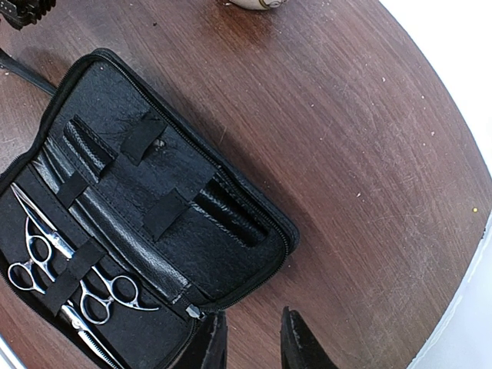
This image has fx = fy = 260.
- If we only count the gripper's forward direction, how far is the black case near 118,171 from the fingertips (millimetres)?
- 107 millimetres more.
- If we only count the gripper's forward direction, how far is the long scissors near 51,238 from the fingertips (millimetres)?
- 73 millimetres more.
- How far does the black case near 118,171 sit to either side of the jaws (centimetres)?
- About 10.1 centimetres to the left, I think.
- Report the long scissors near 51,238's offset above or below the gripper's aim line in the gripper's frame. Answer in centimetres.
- Go 2.3 centimetres down.
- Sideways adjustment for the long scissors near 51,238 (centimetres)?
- 16.4 centimetres to the left or so.
